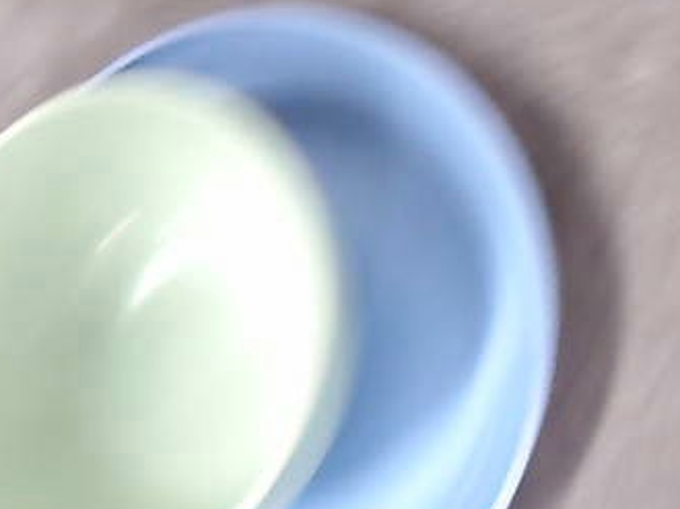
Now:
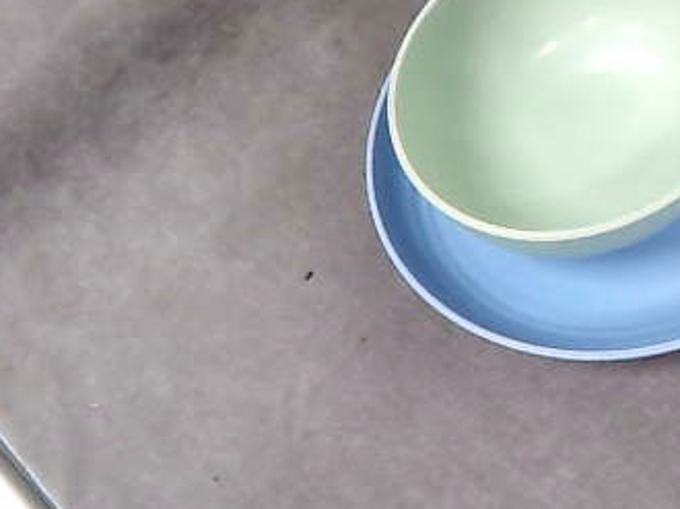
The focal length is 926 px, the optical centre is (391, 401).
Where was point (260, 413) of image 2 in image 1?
out of view
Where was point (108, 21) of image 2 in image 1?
out of view
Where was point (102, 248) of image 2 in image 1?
out of view
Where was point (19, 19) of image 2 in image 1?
out of view
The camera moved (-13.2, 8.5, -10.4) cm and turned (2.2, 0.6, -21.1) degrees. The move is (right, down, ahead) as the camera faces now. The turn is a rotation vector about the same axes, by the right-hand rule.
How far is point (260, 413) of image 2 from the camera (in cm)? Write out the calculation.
Match in image 1: out of view, so can't triangulate
Depth ≈ 40.0 cm
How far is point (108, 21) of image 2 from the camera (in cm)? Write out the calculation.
Match in image 1: out of view, so can't triangulate
Depth ≈ 50.5 cm
